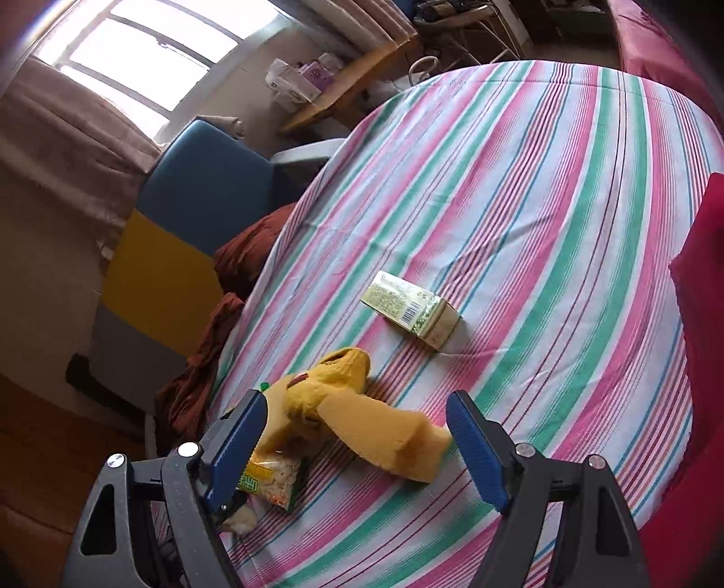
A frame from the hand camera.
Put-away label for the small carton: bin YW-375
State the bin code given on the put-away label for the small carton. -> The bin code is YW-375.
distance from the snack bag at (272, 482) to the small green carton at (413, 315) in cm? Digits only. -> 19.4
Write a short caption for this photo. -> A gripper reaches towards a yellow and tan fabric item, with a small carton and a shiny packet nearby.
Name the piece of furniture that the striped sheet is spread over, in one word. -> Bed
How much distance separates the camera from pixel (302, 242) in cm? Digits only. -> 39.5
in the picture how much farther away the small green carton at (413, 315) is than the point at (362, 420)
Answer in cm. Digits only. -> 3.8
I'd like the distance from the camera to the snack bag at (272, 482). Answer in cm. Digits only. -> 21.4
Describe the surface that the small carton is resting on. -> It rests on a white cloth with pink, green and blue stripes.
